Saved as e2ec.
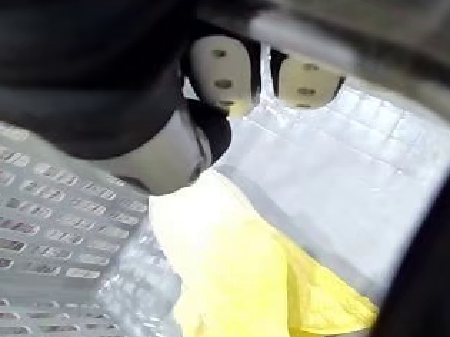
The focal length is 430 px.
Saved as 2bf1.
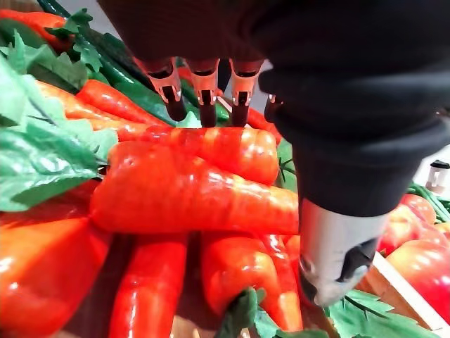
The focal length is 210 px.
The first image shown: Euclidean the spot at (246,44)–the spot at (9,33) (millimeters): 46
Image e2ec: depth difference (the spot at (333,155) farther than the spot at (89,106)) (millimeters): 262
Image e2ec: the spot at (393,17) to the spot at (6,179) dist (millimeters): 263
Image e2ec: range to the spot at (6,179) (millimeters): 269
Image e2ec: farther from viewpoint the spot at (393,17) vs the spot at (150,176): spot at (150,176)
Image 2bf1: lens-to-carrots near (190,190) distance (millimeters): 110
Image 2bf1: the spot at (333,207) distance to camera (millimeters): 73
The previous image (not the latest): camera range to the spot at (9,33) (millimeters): 58
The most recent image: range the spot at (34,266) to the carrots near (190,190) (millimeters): 68
